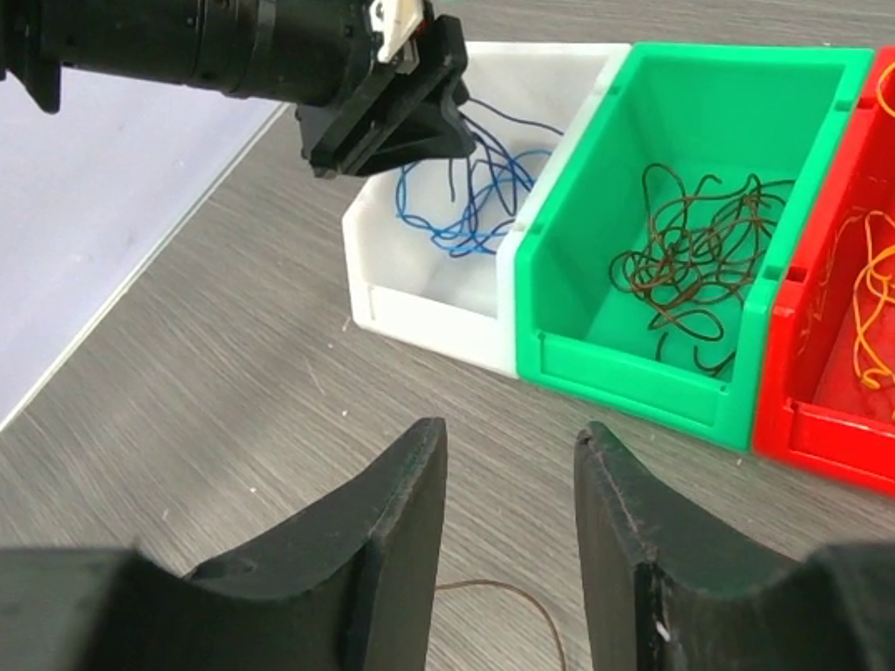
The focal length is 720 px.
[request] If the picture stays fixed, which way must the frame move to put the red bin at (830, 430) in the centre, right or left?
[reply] Right.
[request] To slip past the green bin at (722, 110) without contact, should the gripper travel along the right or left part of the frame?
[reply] Left.
